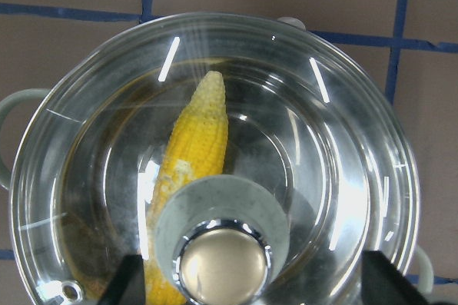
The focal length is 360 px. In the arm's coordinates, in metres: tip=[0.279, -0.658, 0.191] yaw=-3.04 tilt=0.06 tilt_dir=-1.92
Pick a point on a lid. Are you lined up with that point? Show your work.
Lid: at (284, 117)
Going straight down, the gripper lands at: (250, 261)
Gap right in the picture ≈ 0.043 m
Gap up in the picture ≈ 0.064 m
Picture right, in the arm's axes = (cos(yaw), sin(yaw)) = (cos(-3.04), sin(-3.04)) = (-0.995, -0.101)
Picture up, in the arm's axes = (-sin(yaw), cos(yaw)) = (0.101, -0.995)
Move = gap right × picture right + gap up × picture up = 0.043 × (-0.995, -0.101) + 0.064 × (0.101, -0.995) = (-0.036, -0.068) m
Goal = tip + move = (0.279, -0.658) + (-0.036, -0.068) = (0.243, -0.726) m
Length of the move = √((-0.036)² + (-0.068)²) = 0.077 m
Lined up (within 0.02 m)? 0.077 ≥ 0.02, so no
